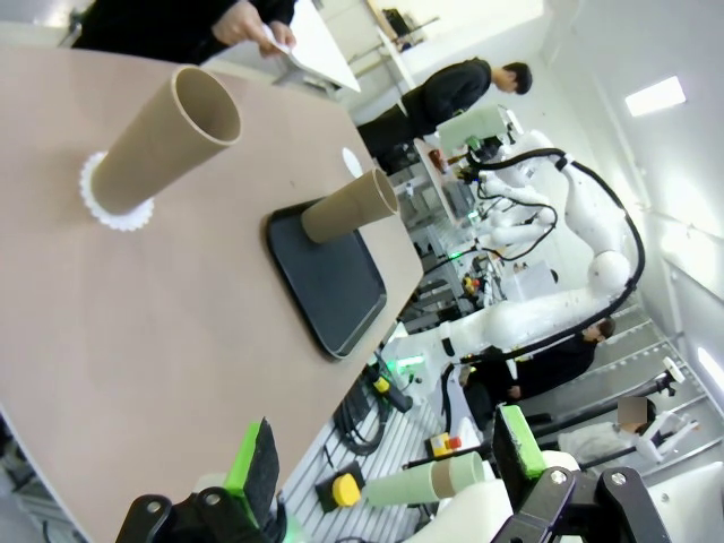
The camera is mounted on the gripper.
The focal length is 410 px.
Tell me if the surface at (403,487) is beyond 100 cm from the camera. no
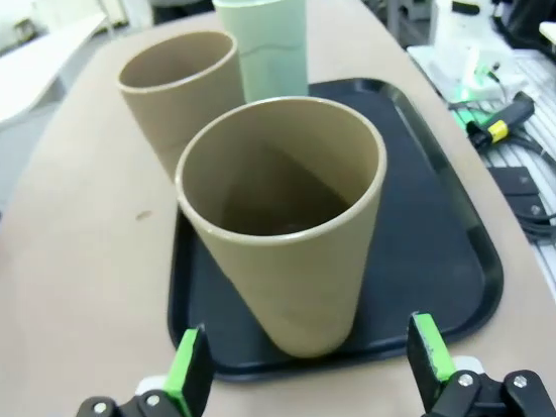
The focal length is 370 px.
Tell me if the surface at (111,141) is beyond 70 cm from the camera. no
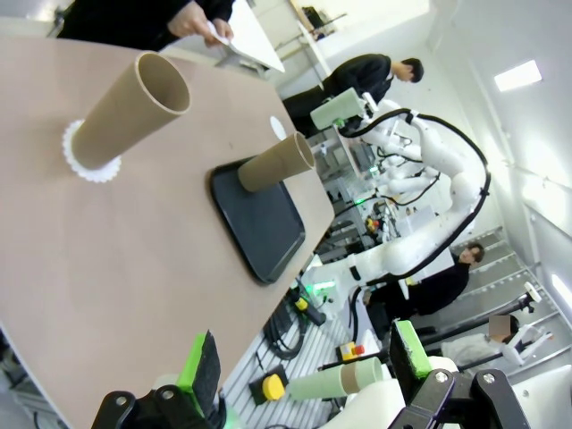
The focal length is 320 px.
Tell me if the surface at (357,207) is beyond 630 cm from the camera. no
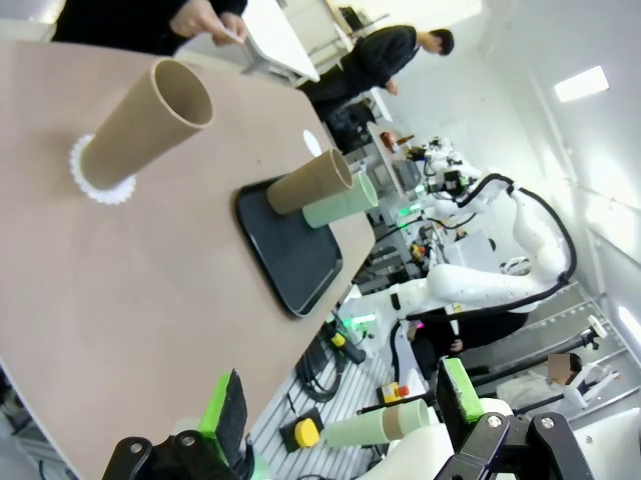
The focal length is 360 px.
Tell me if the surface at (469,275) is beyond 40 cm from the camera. yes
